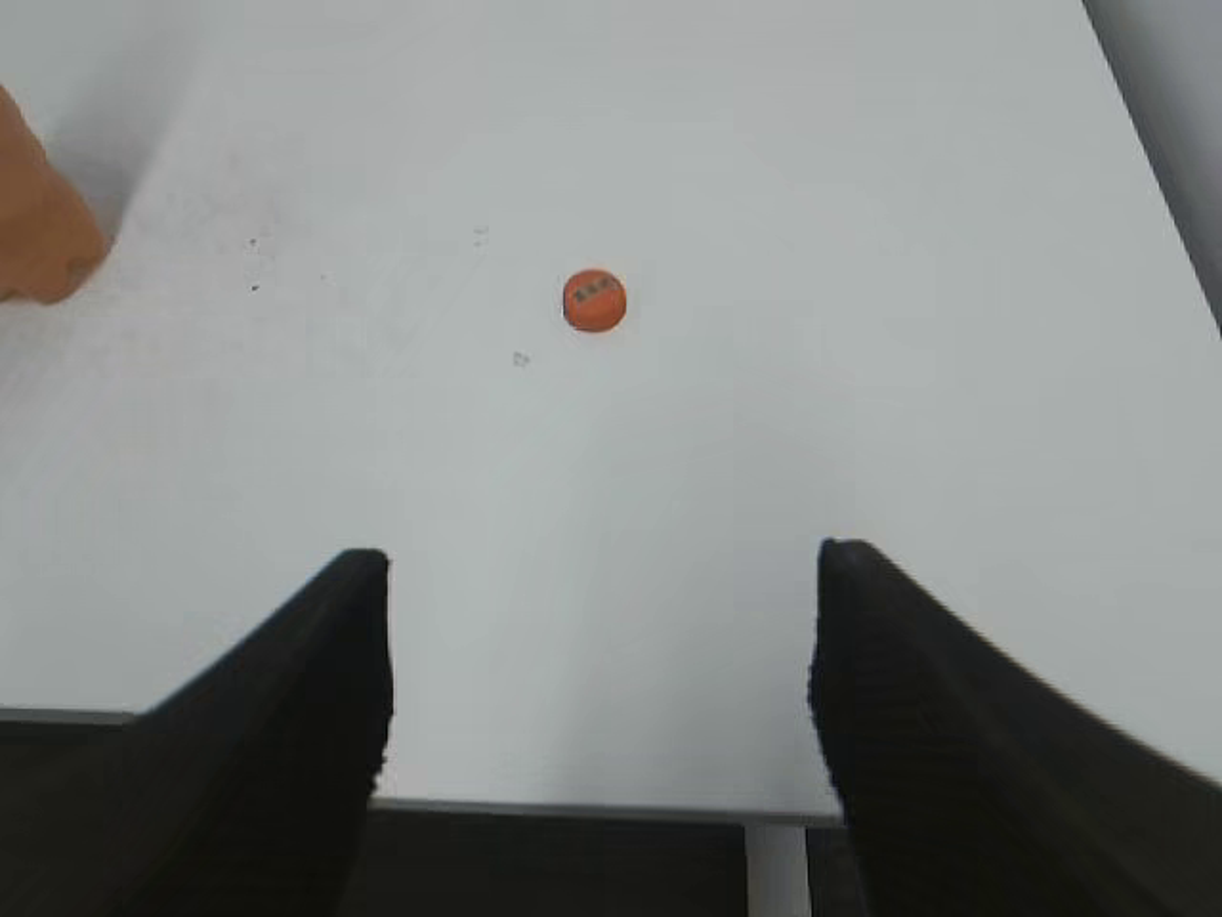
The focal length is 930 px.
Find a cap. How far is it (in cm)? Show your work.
Location: (594, 298)
Edge pixels: (562, 304), (624, 297)
Size in the image = √((624 − 562)² + (304 − 297)²) = 62 px
Real size ≈ 2.8 cm
Distance = focal length × real size ÷ size in the image = 930 × 2.8 ÷ 62 = 42.0 cm
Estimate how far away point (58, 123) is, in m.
0.508
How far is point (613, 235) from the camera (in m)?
0.458
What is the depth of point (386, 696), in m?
0.117
